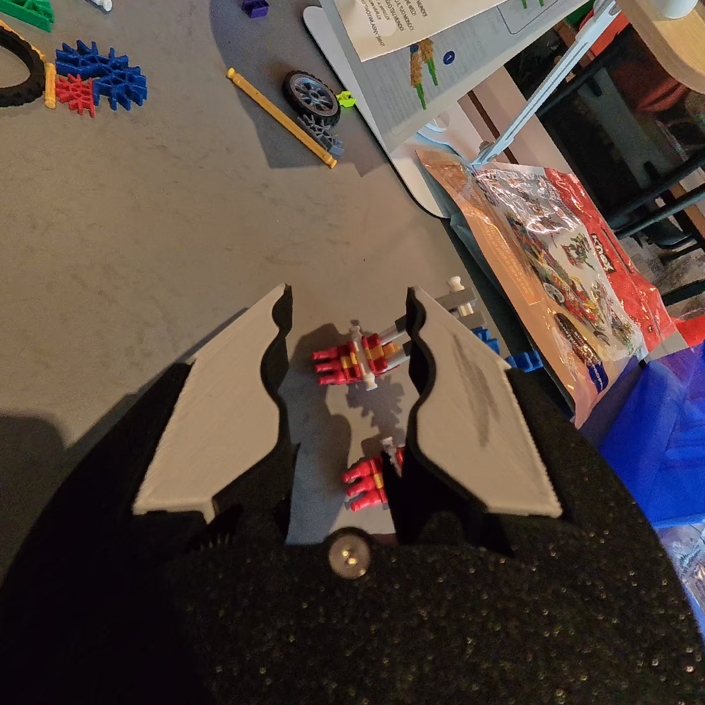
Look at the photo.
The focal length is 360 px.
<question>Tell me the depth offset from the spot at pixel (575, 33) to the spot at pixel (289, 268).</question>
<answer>roughly -42.0 inches</answer>
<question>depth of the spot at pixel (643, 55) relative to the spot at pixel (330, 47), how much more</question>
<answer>roughly 32.3 inches</answer>
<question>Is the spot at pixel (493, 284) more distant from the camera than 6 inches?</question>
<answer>yes</answer>
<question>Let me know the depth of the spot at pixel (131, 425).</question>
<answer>roughly 3.0 inches</answer>
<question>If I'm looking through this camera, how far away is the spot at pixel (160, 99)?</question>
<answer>roughly 7.4 inches</answer>
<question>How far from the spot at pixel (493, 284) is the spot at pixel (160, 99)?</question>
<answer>roughly 10.2 inches</answer>
